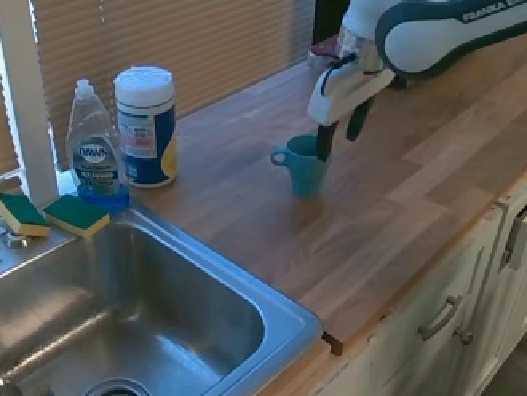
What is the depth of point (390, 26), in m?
0.763
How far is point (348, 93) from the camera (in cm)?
92.0
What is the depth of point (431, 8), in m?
0.734
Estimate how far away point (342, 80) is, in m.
0.884
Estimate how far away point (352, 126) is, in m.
1.057
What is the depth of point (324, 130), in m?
0.970
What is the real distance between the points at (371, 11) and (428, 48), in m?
0.134
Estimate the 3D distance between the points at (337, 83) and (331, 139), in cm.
12.5
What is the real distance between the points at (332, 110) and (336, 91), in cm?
3.5
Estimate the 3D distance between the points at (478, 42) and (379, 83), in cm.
27.2
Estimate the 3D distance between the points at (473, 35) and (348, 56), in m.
0.203
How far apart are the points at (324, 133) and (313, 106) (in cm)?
7.8
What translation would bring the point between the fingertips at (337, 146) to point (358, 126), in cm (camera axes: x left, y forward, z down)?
-3.5, 0.5, -3.1
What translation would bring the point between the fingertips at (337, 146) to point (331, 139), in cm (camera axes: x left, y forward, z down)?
2.3, -6.3, -1.0
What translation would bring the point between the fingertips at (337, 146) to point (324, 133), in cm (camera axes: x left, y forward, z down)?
3.4, -6.9, -1.9
